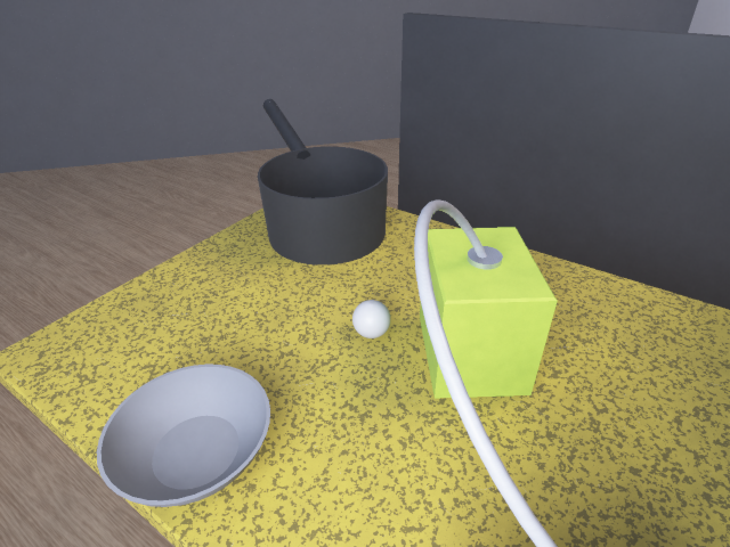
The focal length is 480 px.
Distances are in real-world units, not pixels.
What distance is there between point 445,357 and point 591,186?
2.548 ft

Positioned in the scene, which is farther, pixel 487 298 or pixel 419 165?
pixel 419 165

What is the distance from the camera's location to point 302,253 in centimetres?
60.7

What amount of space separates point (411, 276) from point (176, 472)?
1.098 ft

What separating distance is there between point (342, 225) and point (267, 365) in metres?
0.199

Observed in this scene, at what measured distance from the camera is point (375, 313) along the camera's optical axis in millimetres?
477

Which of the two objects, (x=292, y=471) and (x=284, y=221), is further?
(x=284, y=221)

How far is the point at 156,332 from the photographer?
514mm

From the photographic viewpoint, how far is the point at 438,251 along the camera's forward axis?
427 mm

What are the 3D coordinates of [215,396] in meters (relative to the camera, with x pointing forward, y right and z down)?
(0.423, -0.133, 0.109)

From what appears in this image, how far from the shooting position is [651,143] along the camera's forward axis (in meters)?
0.771

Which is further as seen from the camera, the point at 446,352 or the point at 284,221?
the point at 284,221

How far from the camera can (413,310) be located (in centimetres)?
53.7

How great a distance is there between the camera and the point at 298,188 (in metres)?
0.713

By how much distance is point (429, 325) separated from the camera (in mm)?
214

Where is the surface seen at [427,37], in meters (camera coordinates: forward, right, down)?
(0.900, 0.117, -0.446)

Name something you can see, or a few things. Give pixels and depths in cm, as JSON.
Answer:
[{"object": "ball", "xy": [371, 319], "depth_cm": 47.6}, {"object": "bowl", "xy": [184, 435], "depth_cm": 40.1}, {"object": "pot", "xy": [322, 219], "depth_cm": 57.2}]

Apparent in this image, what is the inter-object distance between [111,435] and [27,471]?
127.6 centimetres
